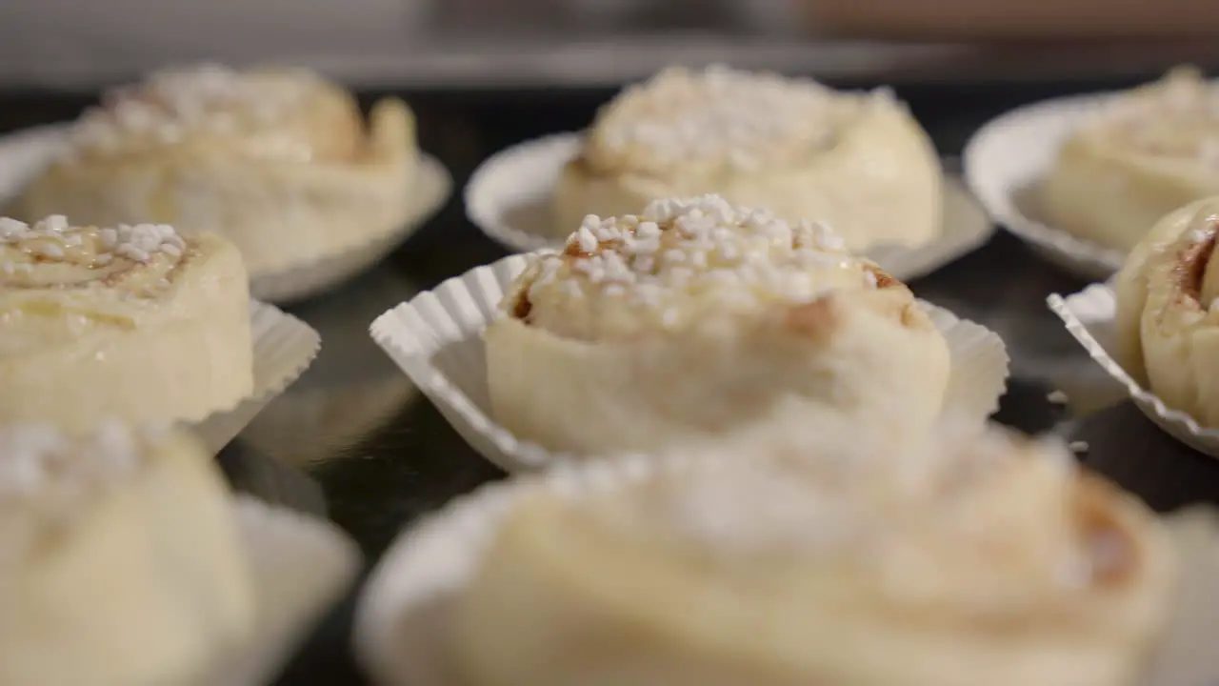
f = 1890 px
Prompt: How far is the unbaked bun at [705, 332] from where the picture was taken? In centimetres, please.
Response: The estimated depth of the unbaked bun at [705, 332] from the camera is 28.7 cm.

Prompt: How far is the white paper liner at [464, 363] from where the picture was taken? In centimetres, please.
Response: The estimated depth of the white paper liner at [464, 363] from the camera is 33.1 cm.

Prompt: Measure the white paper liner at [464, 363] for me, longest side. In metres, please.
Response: The overall length of the white paper liner at [464, 363] works out to 0.108 m.

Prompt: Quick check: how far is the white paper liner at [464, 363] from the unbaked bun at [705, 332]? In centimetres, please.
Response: From the white paper liner at [464, 363] to the unbaked bun at [705, 332] it is 6.0 cm.

